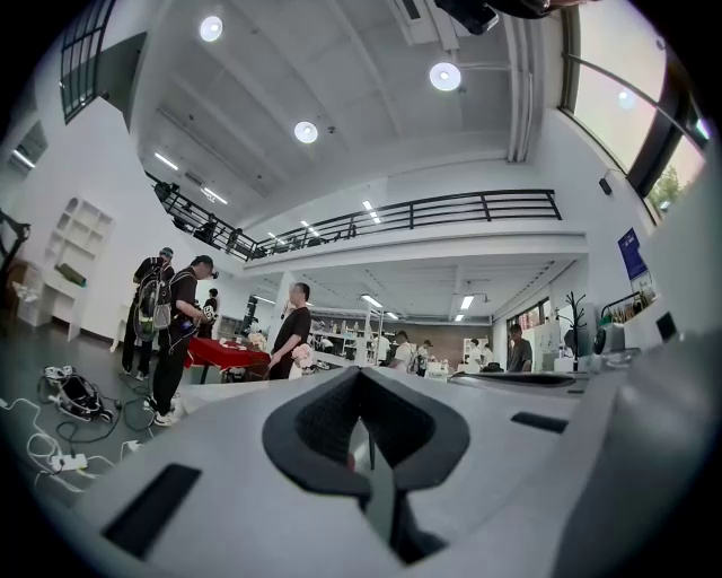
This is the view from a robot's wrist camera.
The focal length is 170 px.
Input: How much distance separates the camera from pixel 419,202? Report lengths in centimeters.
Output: 287 centimeters.
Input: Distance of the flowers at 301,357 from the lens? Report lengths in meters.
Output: 0.87 meters, roughly.
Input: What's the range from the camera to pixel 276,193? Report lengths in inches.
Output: Somewhere near 220 inches.
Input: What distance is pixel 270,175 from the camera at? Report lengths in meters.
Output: Maybe 5.00 meters.
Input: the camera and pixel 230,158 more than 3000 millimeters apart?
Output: Yes
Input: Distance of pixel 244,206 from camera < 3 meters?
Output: No
